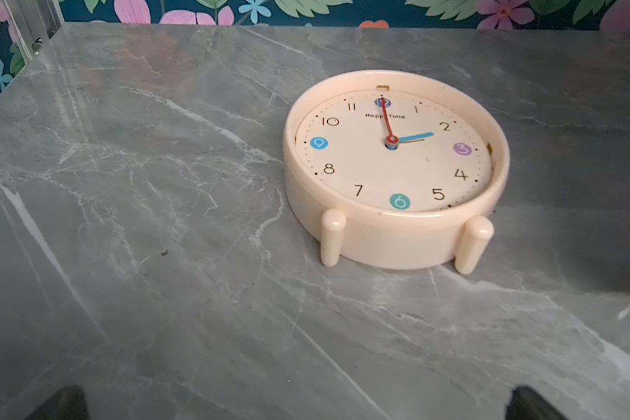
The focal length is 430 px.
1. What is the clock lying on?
It is lying on a grey surface with white marble-like veins.
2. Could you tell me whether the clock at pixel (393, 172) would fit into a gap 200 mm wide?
yes
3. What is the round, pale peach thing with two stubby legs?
It is a clock.
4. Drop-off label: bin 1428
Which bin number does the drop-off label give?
The label gives bin 1428.
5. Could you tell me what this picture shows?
A round, pale peach clock with short legs lies face up on a grey marble-patterned surface, with a colourful floral pattern along the top edge of the view.
